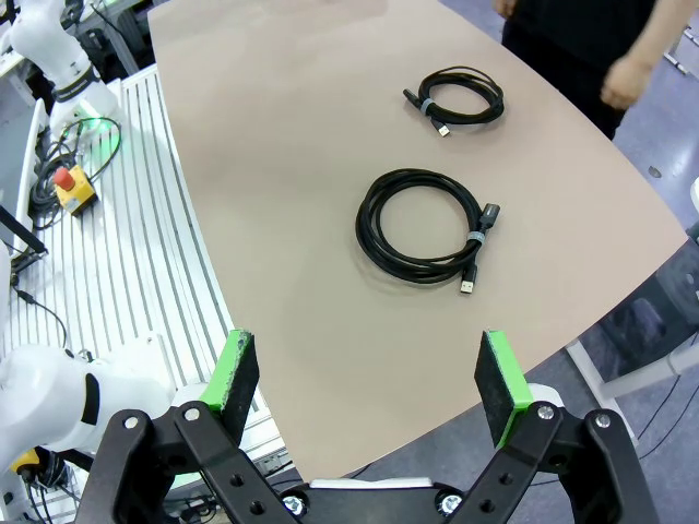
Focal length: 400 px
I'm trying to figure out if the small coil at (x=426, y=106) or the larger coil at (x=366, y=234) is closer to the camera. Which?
the larger coil

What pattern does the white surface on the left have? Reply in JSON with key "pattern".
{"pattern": "parallel grooves"}

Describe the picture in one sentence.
Two coiled black cables lie on a beige table in front of a black gripper with green-edged fingers, with white robot arms on the left and a person standing at the top right.

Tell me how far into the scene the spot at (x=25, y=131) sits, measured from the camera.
around 78.8 cm

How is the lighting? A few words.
Bright and fairly even

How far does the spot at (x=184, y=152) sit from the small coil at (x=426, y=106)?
around 36.4 cm

